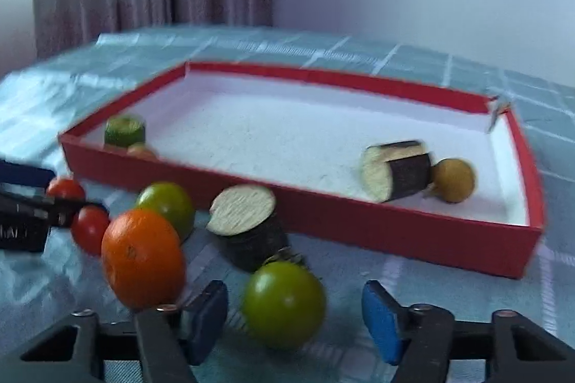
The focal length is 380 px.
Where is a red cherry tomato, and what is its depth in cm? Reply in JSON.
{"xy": [92, 219], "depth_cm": 18.3}
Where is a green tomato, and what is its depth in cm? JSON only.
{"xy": [283, 303], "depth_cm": 13.7}
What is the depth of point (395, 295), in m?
0.174
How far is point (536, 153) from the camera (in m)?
0.297
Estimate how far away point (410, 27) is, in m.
1.070
